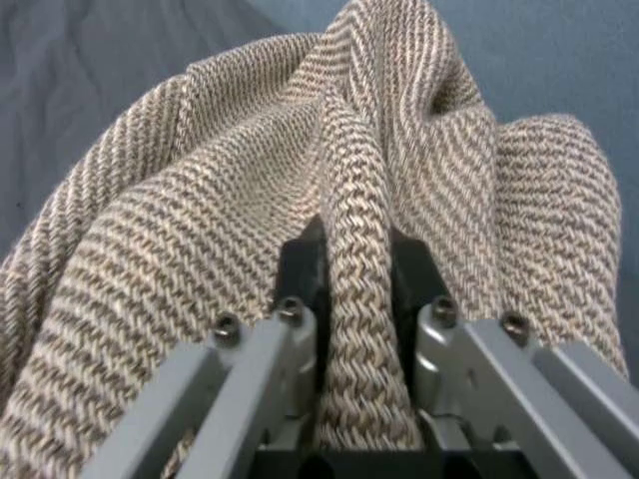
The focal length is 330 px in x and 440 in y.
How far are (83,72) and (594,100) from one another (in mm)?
424

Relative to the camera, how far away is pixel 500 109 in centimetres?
30.7

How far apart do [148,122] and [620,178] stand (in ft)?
1.225

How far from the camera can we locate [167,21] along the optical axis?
1.055 ft

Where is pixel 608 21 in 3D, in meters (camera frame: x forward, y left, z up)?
(0.239, -0.217, 0.121)

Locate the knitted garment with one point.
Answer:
(355, 329)

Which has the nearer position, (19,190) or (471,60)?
(19,190)

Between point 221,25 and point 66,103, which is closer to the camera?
point 66,103

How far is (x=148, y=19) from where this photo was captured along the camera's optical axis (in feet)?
1.034

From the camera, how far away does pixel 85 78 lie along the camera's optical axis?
0.264 m

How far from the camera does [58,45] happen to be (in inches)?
10.72

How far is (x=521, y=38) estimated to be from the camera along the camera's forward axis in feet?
0.890

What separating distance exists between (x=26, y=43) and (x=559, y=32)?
433mm

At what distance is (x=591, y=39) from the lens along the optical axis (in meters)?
0.249

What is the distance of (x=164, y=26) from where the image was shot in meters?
0.317

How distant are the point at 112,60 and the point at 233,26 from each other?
4.89 inches

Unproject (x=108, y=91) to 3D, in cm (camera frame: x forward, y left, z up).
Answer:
(26.4, 17.0, 9.1)
